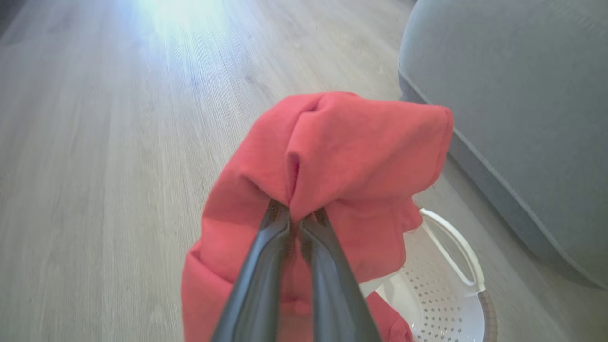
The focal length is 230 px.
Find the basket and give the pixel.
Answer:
(442, 295)

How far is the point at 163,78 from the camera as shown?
74.6cm

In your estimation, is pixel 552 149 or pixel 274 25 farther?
pixel 274 25

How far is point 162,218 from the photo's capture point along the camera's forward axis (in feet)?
1.641

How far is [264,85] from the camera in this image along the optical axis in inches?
27.77

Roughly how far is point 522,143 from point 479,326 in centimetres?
24.8

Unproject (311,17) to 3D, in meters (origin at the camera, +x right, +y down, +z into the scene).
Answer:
(0.028, -0.609, 0.906)

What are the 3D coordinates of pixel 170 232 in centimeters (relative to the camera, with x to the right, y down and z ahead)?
(-27.7, 12.8, 48.2)

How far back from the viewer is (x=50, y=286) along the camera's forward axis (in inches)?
17.24

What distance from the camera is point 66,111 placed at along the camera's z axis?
69.5cm

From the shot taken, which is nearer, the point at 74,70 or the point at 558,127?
the point at 558,127

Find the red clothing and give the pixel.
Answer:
(352, 142)

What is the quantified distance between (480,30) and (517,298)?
1.459ft

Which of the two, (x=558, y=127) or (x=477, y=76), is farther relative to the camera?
(x=477, y=76)

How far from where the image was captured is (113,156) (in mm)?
593

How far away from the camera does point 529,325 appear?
37.1 cm

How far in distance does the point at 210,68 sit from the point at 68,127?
452mm

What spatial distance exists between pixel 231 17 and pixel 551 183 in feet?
3.618

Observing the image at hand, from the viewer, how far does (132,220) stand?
502 mm
